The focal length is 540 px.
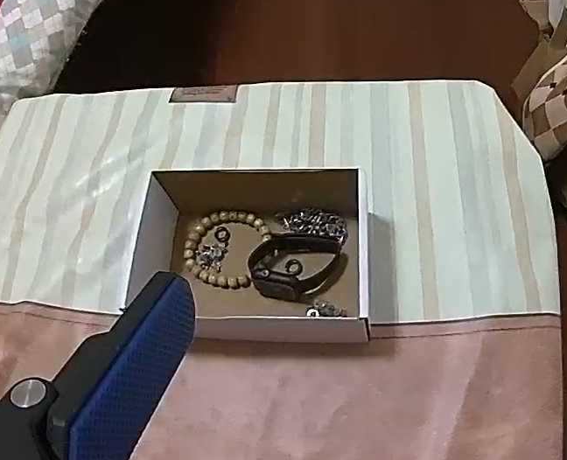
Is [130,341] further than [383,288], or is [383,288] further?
[383,288]

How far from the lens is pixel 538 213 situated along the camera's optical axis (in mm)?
438

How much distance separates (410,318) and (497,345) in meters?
0.071

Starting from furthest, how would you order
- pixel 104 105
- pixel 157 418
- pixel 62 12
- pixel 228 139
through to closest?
pixel 62 12 → pixel 104 105 → pixel 228 139 → pixel 157 418

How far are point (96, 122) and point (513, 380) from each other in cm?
47.4

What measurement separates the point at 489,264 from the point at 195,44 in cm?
99.8

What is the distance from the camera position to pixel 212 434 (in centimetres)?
40.1

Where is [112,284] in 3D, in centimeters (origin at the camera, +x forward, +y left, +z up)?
(47.0, 15.5, -5.3)

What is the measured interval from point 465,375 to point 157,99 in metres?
0.405

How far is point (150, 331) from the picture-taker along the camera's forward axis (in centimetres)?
10.4

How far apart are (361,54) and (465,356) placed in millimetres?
874

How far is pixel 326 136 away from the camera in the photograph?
0.501 m

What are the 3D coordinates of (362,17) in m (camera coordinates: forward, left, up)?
(1.174, -0.174, 0.490)

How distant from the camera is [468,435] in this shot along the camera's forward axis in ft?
1.201

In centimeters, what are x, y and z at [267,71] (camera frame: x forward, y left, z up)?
(114.1, 4.1, 34.0)

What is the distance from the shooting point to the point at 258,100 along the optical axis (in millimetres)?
534

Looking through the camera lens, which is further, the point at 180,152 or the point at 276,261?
the point at 180,152

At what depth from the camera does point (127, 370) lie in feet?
0.309

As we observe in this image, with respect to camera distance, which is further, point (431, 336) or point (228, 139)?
point (228, 139)

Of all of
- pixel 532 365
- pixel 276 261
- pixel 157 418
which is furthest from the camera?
pixel 276 261

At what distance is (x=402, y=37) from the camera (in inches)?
44.44

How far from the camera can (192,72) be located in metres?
1.176

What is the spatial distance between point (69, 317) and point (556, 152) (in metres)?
0.668
